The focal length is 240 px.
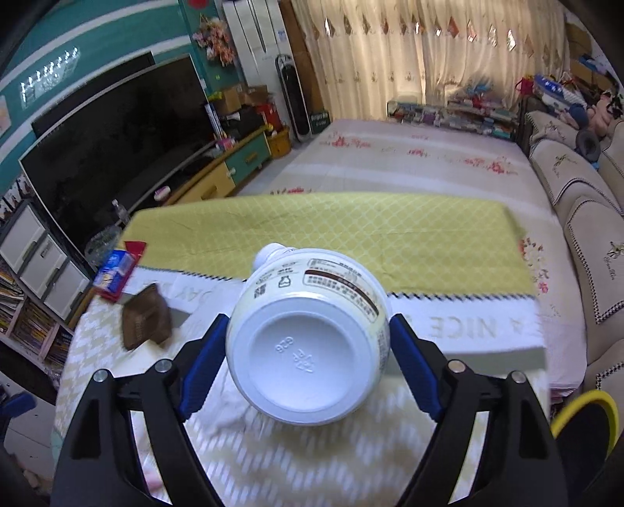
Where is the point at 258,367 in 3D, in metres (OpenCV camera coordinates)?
(-0.021, 0.046, 0.089)

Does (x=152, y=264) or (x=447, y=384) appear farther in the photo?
(x=152, y=264)

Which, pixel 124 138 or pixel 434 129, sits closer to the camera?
pixel 124 138

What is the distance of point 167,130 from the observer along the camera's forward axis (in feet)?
4.445

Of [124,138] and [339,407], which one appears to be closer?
[339,407]

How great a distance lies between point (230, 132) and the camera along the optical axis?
1686mm

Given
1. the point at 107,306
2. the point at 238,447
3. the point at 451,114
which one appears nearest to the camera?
the point at 238,447

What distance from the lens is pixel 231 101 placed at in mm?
1598

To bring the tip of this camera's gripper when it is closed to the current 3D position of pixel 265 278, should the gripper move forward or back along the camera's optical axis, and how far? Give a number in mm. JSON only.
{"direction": "back", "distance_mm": 28}

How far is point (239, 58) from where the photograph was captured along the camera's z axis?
5.447ft

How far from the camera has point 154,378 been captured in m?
0.061

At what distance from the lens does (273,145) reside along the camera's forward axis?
2024mm

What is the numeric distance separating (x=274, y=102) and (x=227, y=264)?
7.427 feet

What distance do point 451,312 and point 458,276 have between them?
3.7 cm

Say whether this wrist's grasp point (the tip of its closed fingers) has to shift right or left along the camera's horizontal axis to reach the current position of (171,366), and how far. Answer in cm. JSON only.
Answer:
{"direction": "left", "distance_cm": 5.0}

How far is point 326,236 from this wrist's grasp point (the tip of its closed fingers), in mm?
137

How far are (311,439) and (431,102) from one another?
108.92 inches

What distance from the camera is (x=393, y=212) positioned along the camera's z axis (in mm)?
243

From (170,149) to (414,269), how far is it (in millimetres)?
1856

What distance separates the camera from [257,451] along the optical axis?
135 mm

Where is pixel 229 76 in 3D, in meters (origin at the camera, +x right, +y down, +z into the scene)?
(-0.800, -1.789, 1.793)

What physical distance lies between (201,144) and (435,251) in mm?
1963

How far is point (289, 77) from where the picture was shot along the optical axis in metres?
1.720

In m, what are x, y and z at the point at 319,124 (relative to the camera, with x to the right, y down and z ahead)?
(0.101, -1.364, 2.237)

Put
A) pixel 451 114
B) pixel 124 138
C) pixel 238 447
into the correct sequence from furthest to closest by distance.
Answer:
pixel 451 114, pixel 124 138, pixel 238 447

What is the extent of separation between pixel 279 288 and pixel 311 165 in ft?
5.122

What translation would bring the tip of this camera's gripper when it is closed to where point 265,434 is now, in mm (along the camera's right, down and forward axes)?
(-35, 101, 15)
